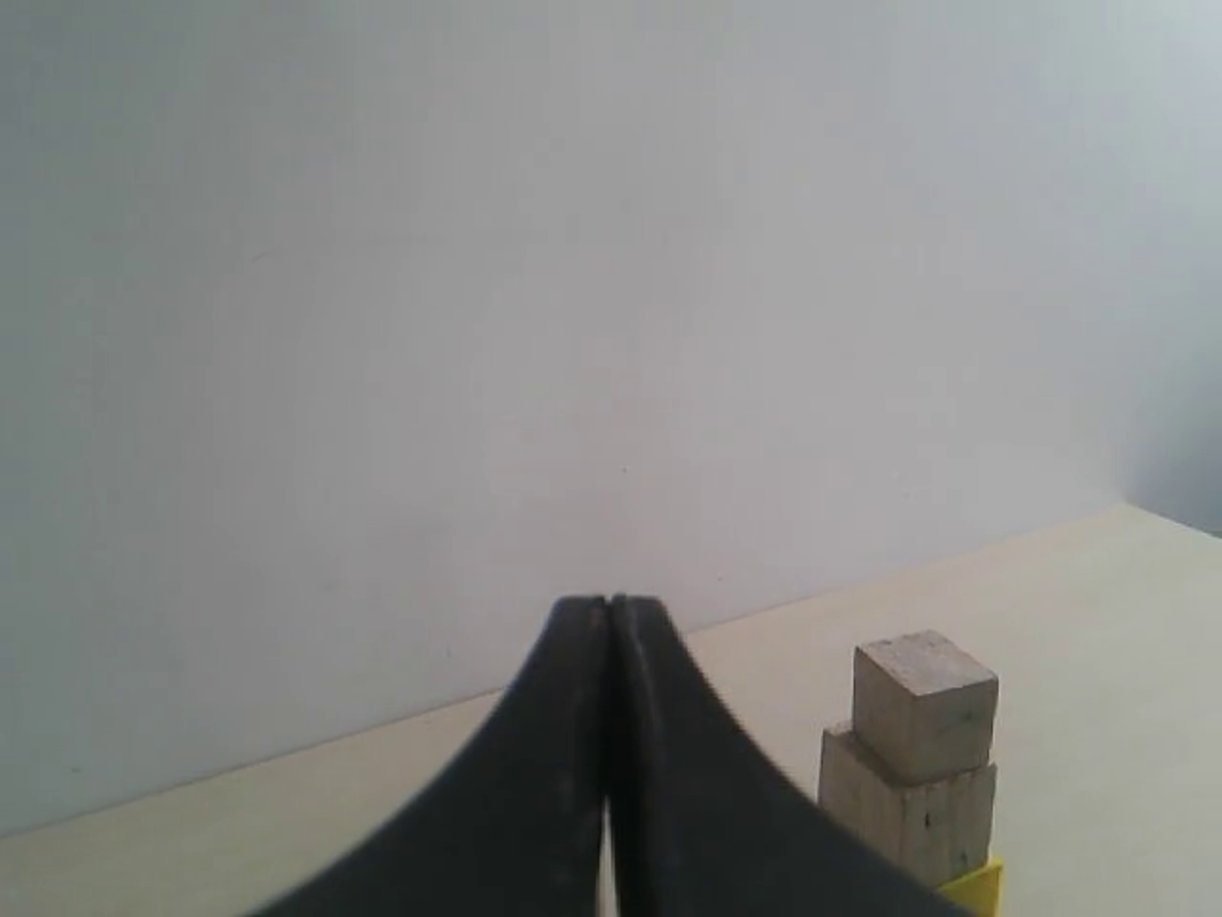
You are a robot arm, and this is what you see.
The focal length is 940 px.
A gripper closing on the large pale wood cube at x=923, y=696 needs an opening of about 0.054 meters.
